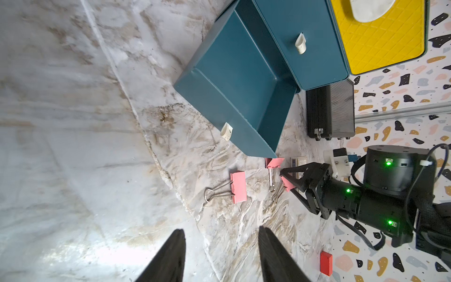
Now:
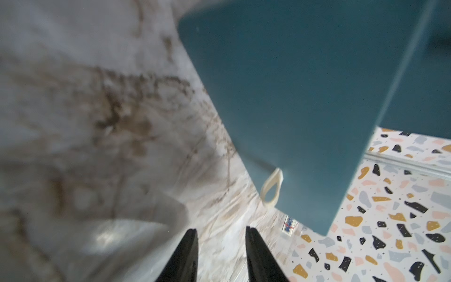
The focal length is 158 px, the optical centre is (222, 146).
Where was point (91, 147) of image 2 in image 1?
[160, 126]
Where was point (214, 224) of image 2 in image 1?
[212, 163]
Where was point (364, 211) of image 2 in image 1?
hidden
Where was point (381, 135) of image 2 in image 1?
[382, 95]
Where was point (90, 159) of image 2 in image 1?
[160, 129]
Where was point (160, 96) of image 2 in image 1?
[174, 110]
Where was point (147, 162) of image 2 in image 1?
[175, 130]
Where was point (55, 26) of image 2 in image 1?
[150, 100]
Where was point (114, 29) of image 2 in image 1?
[160, 96]
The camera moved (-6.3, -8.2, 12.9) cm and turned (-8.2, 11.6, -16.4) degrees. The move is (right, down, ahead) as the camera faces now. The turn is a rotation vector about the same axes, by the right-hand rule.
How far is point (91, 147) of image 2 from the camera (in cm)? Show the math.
Same point in image 1: (160, 126)
Lens distortion: small
With the camera's turn undone = (160, 126) rotated by (8.2, -11.6, 16.4) degrees = (130, 75)
Shift in y = 75 − 147 = -72 px
Pixels from centre = 75 − 146 = -71 px
Depth = (focal length × move down − pixels from centre × move ahead) ÷ shift = (158 × (-8.2) − (-71) × 12.9) ÷ (-72) = (-1295.6 − (-915.9)) ÷ (-72) = -379.7 ÷ (-72) = 5.3 cm
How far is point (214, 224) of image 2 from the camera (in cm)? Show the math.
Same point in image 1: (212, 163)
Lens distortion: small, but non-square pixels can throw off triangulation
Estimated depth ≈ 12.6 cm
